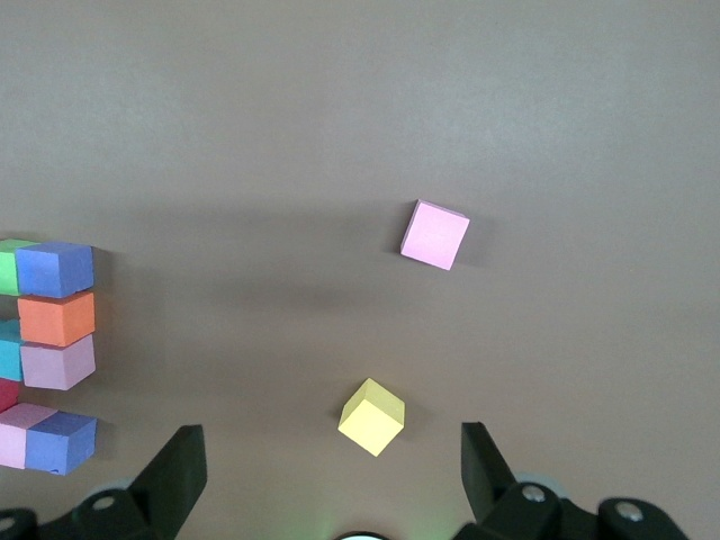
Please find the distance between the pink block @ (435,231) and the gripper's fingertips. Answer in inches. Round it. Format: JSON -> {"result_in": 14}
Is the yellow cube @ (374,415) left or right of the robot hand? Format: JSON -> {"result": "right"}
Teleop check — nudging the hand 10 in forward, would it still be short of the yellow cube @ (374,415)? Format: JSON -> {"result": true}
